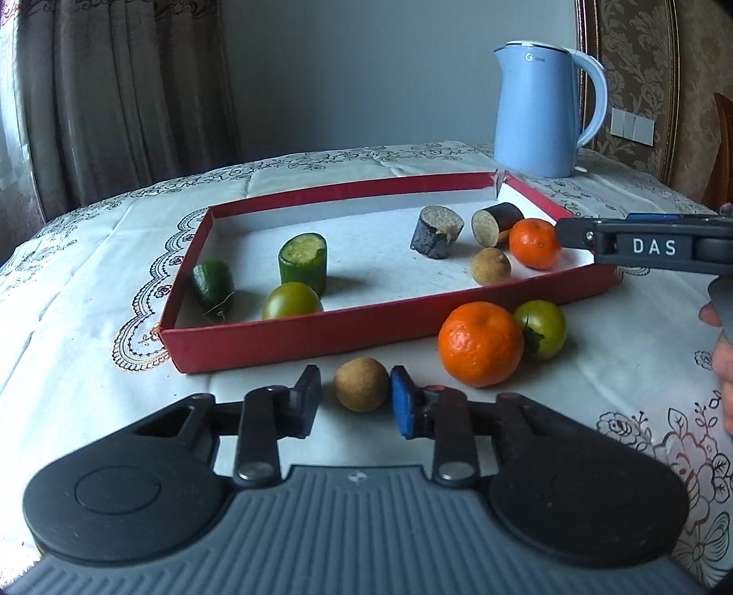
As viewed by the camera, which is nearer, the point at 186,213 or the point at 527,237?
the point at 527,237

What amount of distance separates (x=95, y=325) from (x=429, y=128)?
1162 mm

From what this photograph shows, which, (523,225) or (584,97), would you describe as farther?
(584,97)

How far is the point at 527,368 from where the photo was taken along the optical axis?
171mm

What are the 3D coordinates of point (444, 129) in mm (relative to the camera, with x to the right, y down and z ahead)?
(308, -570, 1086)

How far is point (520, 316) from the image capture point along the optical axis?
17.1 centimetres

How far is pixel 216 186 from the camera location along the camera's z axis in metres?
0.471

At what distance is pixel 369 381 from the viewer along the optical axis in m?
0.149

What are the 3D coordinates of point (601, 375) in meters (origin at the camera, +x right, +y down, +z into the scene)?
(0.143, 0.050, 0.158)

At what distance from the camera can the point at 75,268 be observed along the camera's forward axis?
0.300 meters

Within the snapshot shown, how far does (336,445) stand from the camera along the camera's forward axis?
14.2 centimetres

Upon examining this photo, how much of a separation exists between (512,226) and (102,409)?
1.050ft

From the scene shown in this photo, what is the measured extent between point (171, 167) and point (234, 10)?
69.3 centimetres

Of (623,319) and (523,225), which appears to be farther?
(523,225)

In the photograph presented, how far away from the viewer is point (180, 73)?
88.1 centimetres

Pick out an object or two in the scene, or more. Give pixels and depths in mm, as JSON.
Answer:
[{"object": "red tray", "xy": [293, 336], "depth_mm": 172}, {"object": "green tomato", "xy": [543, 327], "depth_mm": 162}, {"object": "blue kettle", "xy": [541, 110], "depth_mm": 432}, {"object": "longan", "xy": [491, 265], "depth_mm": 217}, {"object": "embroidered tablecloth", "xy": [92, 274], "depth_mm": 284}, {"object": "small orange", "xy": [534, 242], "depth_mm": 234}]

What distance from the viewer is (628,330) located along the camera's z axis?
184mm

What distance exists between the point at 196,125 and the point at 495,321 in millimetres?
1233
